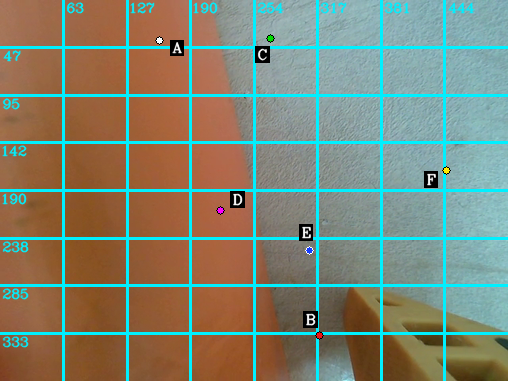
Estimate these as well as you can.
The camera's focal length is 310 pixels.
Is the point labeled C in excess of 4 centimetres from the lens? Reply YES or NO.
YES

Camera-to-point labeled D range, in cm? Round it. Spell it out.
Nine centimetres

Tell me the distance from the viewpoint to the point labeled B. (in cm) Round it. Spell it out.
Ten centimetres

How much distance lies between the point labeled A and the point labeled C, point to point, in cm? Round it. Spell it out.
Three centimetres

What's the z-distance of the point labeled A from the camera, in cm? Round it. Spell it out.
Nine centimetres

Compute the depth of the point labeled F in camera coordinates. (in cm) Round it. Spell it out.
Nine centimetres

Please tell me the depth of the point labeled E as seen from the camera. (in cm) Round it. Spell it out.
Nine centimetres

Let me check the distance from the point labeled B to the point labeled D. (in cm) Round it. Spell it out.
Five centimetres

